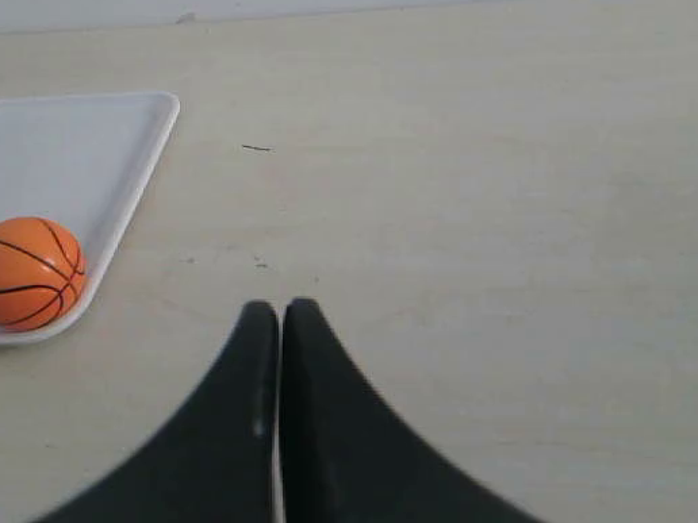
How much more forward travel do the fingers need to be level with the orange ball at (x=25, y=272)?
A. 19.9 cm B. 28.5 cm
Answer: A
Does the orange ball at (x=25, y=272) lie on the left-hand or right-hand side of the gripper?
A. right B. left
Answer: B
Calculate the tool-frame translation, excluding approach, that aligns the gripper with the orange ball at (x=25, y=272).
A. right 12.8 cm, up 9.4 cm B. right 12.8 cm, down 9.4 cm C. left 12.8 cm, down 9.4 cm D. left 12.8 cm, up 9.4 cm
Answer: C
